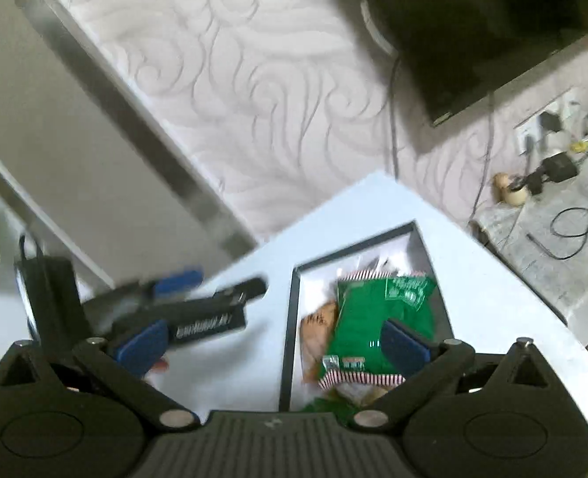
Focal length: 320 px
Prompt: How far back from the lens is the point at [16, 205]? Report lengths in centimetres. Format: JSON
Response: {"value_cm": 56.8}

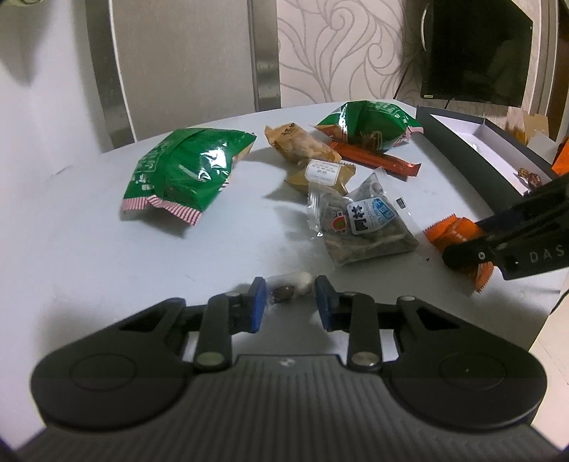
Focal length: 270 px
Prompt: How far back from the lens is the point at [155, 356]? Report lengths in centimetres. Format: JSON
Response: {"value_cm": 5.7}

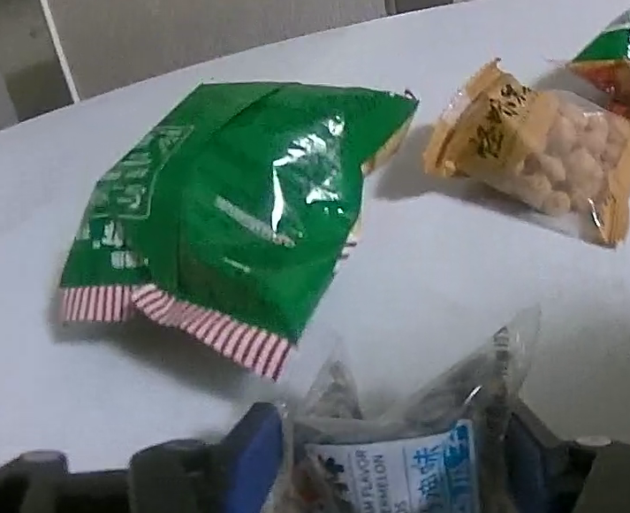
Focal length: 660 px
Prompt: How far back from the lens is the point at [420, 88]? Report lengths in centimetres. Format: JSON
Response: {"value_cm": 35.5}

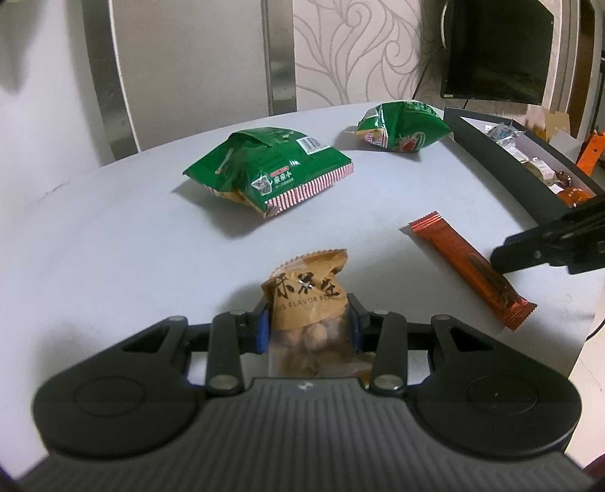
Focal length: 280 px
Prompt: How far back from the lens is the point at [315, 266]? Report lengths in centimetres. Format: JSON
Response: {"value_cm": 13.5}

